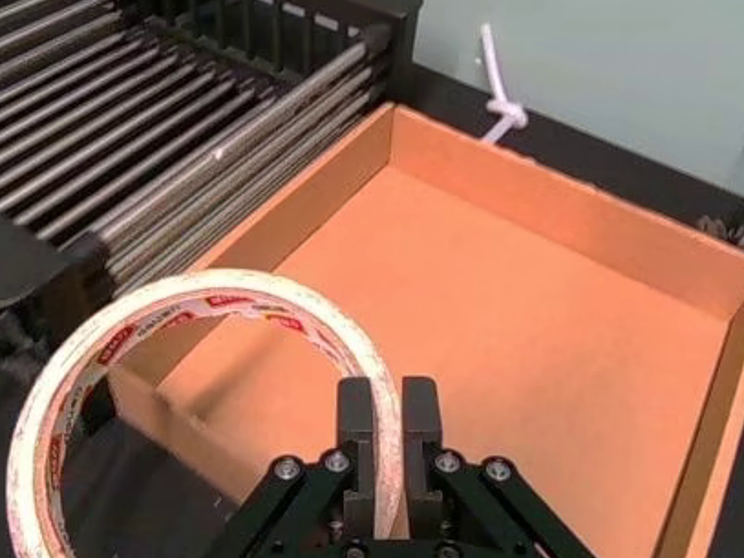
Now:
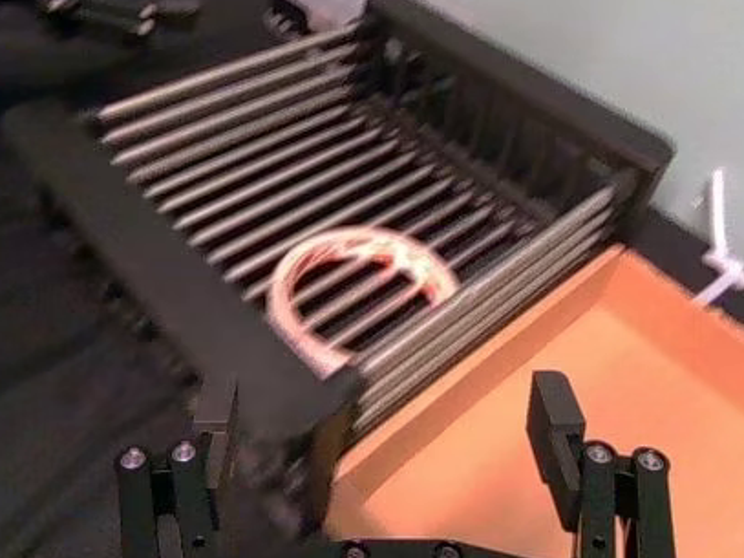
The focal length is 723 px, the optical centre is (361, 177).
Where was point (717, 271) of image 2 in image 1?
[498, 115]
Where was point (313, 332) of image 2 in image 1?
hidden
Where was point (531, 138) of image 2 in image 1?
[300, 23]
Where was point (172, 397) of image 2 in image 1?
out of view
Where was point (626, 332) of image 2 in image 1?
[415, 185]
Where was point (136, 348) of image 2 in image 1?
out of view
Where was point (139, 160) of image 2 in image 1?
out of view
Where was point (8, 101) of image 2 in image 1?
out of view
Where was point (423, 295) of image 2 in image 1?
hidden
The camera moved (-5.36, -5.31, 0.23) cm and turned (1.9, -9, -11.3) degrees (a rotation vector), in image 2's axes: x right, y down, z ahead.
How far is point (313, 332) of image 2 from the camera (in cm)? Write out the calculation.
In image 1: hidden, so can't triangulate
Depth by eye ≈ 35.8 cm
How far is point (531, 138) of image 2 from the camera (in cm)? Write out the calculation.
In image 1: (300, 23)
Lens distortion: small
With the camera's turn undone = (300, 23) rotated by (-1.9, 9, 11.3) degrees = (442, 50)
Shift in x = 442 − 531 = -89 px
Pixels from centre = 442 − 361 = 81 px
Depth = (focal length × move right − pixels from centre × move ahead) ÷ shift = (723 × (-5.36) − 81 × 0.23) ÷ (-89) = (-3875.28 − 18.63) ÷ (-89) = -3893.91 ÷ (-89) = 43.8 cm
